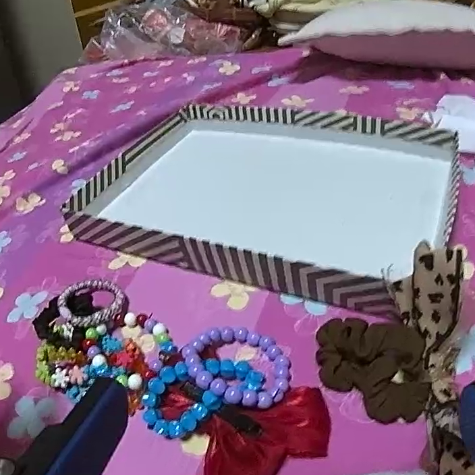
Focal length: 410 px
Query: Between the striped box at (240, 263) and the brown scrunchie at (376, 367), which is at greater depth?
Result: The striped box is deeper.
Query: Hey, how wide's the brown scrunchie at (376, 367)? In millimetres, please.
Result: My estimate is 62 millimetres.
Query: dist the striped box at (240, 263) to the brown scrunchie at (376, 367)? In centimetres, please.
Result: They're about 12.3 centimetres apart.
